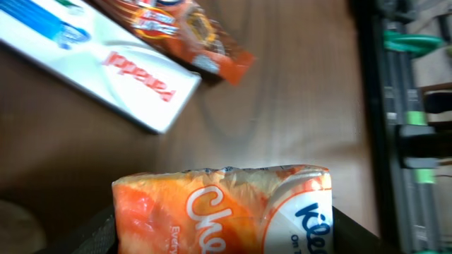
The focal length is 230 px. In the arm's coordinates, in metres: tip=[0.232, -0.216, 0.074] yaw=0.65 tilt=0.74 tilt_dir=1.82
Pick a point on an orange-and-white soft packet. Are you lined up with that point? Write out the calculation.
Orange-and-white soft packet: pixel (229, 210)
Going straight down, the gripper lands at: (225, 208)
Error right in the picture ~ -0.006 m
Error up in the picture ~ 0.002 m
Picture right, in the arm's axes = (cos(yaw), sin(yaw)) = (cos(0.65), sin(0.65)) = (0.796, 0.605)
Picture up, in the arm's axes = (-sin(yaw), cos(yaw)) = (-0.605, 0.796)
Move = error right * picture right + error up * picture up = -0.006 * (0.796, 0.605) + 0.002 * (-0.605, 0.796) = (-0.006, -0.002) m
Target = tip + move = (0.232, -0.216) + (-0.006, -0.002) = (0.226, -0.218) m
Distance to move = sqrt((-0.006)**2 + (-0.002)**2) = 0.006 m
Lined up (within 0.02 m)? 0.006 < 0.02, so yes
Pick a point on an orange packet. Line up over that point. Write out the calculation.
Orange packet: pixel (170, 23)
Going straight down, the gripper lands at: (225, 208)
Error right in the picture ~ -0.023 m
Error up in the picture ~ 0.125 m
Picture right, in the arm's axes = (cos(yaw), sin(yaw)) = (cos(0.65), sin(0.65)) = (0.796, 0.605)
Picture up, in the arm's axes = (-sin(yaw), cos(yaw)) = (-0.605, 0.796)
Move = error right * picture right + error up * picture up = -0.023 * (0.796, 0.605) + 0.125 * (-0.605, 0.796) = (-0.094, 0.086) m
Target = tip + move = (0.232, -0.216) + (-0.094, 0.086) = (0.138, -0.130) m
Distance to move = sqrt((-0.094)**2 + 0.086**2) = 0.127 m
Already lined up (within 0.02 m)? 0.127 >= 0.02, so no
